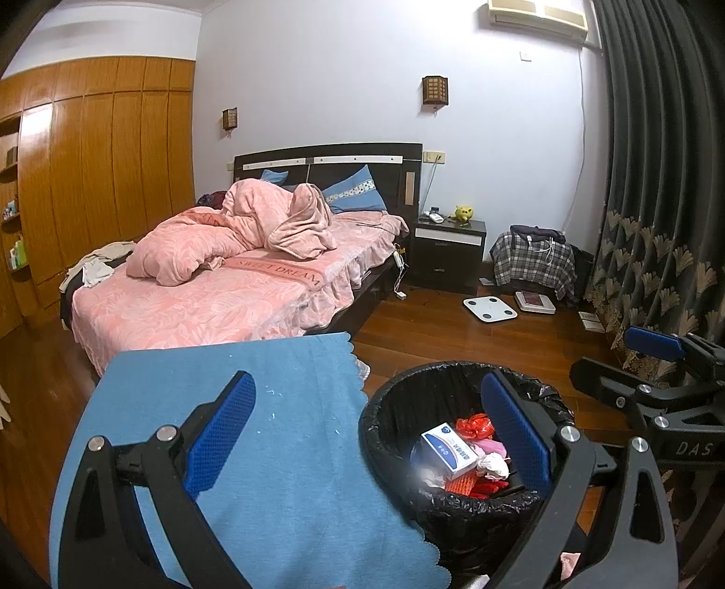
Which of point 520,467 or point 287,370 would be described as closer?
point 520,467

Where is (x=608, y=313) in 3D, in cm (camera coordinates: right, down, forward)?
(156.9, 11.7, 134.3)

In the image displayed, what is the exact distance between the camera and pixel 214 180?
2.90 m

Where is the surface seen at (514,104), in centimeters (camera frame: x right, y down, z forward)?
(112.4, -142.7, 157.6)

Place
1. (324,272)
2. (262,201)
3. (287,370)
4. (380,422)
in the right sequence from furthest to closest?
(262,201), (324,272), (287,370), (380,422)

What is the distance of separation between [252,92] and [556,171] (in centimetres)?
291.5

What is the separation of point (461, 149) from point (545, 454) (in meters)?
2.26

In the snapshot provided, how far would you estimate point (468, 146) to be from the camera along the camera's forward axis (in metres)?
1.86

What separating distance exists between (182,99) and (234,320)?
3490 millimetres

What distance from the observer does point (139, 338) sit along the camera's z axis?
640mm

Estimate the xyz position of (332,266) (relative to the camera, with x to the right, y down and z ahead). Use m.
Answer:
(-0.128, -0.118, 1.220)

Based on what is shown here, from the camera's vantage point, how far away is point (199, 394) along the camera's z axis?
0.44 meters

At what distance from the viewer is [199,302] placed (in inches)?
33.86

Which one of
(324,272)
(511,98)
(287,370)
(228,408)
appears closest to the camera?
(228,408)

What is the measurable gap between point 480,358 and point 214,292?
121.3 cm

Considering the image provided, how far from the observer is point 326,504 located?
281 mm

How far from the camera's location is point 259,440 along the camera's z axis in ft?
1.21

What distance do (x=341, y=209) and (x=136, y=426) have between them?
188.1 centimetres

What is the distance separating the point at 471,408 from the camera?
0.52m

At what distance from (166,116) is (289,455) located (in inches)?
147.93

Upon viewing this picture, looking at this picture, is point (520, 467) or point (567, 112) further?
point (567, 112)

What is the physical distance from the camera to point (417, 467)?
436 mm

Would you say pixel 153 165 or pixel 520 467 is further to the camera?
pixel 153 165
